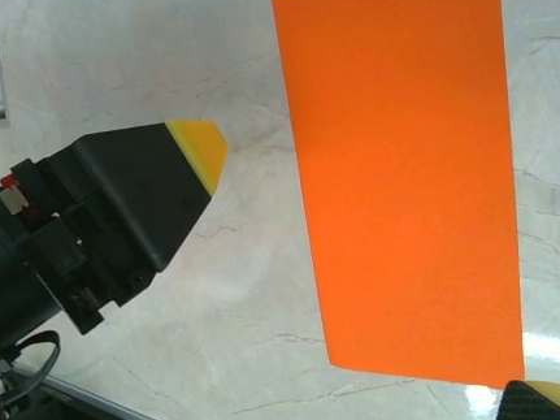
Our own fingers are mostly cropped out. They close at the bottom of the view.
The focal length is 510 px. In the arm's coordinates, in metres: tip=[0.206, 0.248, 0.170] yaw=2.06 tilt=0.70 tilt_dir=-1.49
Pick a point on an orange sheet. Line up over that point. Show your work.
Orange sheet: pixel (394, 52)
Spot straight below the gripper: (482, 235)
Error right in the picture ≈ -0.042 m
Error up in the picture ≈ 0.078 m
Picture right, in the arm's axes = (cos(yaw), sin(yaw)) = (cos(2.06), sin(2.06)) = (-0.470, 0.883)
Picture up, in the arm's axes = (-sin(yaw), cos(yaw)) = (-0.883, -0.470)
Move = error right × picture right + error up × picture up = -0.042 × (-0.470, 0.883) + 0.078 × (-0.883, -0.470) = (-0.049, -0.074) m
Target = tip + move = (0.206, 0.248) + (-0.049, -0.074) = (0.157, 0.174) m
Distance to move = √((-0.049)² + (-0.074)²) = 0.089 m
Lined up to begin with (within 0.02 m)? 0.089 ≥ 0.02, so no
